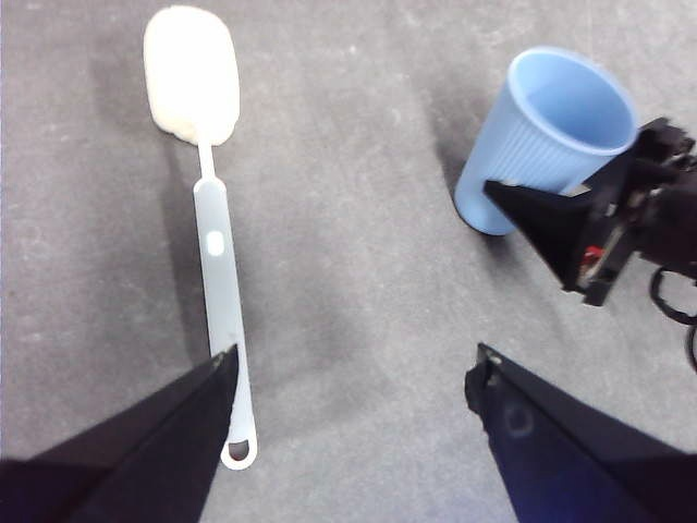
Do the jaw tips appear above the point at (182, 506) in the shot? yes
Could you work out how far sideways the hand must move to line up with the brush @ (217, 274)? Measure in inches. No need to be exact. left: 3 inches
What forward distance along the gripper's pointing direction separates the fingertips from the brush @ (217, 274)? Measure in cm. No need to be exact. 15 centimetres
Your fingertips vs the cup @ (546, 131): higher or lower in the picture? lower
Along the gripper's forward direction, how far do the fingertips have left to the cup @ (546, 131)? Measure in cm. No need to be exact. 17 centimetres
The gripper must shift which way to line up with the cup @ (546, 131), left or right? right
